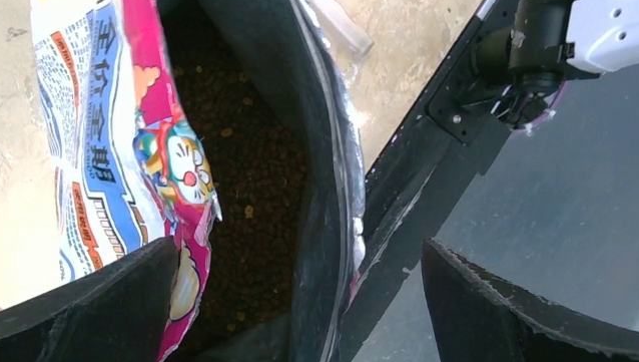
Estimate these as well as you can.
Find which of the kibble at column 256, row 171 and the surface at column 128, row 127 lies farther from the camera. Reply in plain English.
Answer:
Farther: the kibble at column 256, row 171
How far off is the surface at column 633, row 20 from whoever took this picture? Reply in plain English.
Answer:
About 31.3 cm.
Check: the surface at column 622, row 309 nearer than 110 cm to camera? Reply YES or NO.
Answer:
YES.
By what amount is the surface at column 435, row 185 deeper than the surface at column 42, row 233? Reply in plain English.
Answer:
My estimate is 10.5 cm.
